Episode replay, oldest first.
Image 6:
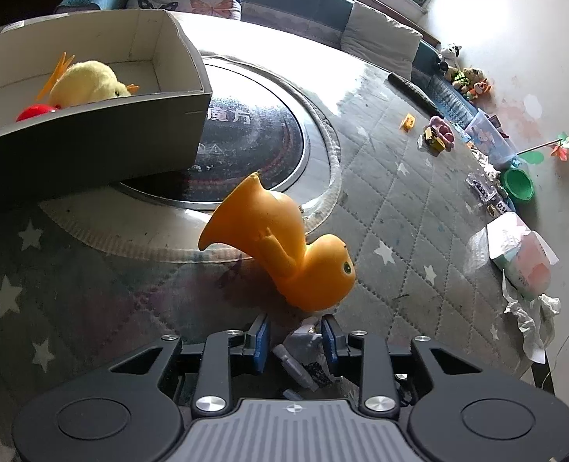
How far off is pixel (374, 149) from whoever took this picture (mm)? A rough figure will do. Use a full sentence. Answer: The depth of pixel (374, 149) is 337 millimeters.
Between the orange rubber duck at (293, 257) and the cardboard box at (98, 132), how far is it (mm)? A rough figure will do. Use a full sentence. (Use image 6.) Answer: The cardboard box at (98, 132) and the orange rubber duck at (293, 257) are 131 millimeters apart.
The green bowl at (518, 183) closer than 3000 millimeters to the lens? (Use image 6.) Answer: Yes
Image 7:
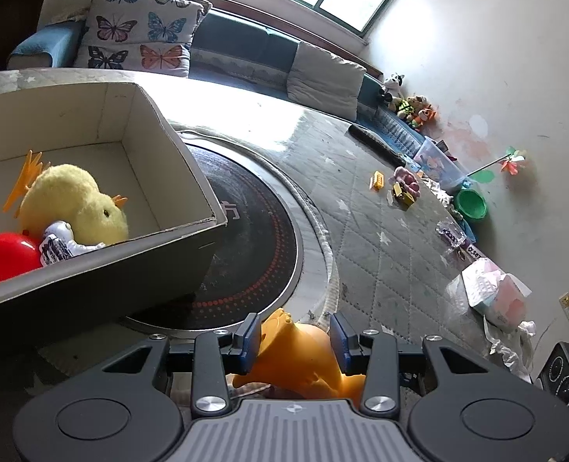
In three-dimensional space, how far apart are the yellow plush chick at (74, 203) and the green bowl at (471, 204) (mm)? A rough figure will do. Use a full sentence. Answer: The vector from the yellow plush chick at (74, 203) to the green bowl at (471, 204) has a length of 2081 millimeters.
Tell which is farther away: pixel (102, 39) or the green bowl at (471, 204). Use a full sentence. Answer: Out of pixel (102, 39) and the green bowl at (471, 204), the one further from the camera is the green bowl at (471, 204).
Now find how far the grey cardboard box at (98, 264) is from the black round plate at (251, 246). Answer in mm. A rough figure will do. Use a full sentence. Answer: The 3D distance between the black round plate at (251, 246) and the grey cardboard box at (98, 264) comes to 157 millimeters.
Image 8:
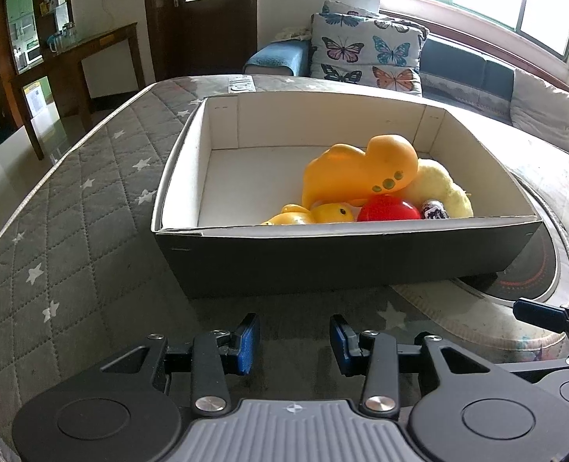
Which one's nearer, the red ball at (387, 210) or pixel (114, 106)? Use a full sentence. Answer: Between the red ball at (387, 210) and pixel (114, 106), the one more in the foreground is the red ball at (387, 210).
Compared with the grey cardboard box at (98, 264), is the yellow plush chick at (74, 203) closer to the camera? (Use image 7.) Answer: No
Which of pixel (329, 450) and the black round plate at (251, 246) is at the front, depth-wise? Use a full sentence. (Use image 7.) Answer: Comparing pixel (329, 450) and the black round plate at (251, 246), the smaller distance from the camera belongs to pixel (329, 450).
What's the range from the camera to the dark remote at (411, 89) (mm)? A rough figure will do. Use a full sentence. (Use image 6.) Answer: The dark remote at (411, 89) has a depth from the camera of 558 millimeters.
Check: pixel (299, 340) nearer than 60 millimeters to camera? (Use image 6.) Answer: No
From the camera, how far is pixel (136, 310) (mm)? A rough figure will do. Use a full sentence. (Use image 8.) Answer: The camera depth at pixel (136, 310) is 184 millimeters.
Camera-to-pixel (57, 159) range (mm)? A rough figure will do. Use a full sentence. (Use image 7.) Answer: The estimated depth of pixel (57, 159) from the camera is 196 millimeters.
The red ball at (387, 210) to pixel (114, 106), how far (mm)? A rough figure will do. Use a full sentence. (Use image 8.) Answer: The vector from the red ball at (387, 210) to pixel (114, 106) has a length of 2509 millimeters.
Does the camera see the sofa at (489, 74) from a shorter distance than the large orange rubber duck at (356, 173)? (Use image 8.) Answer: No
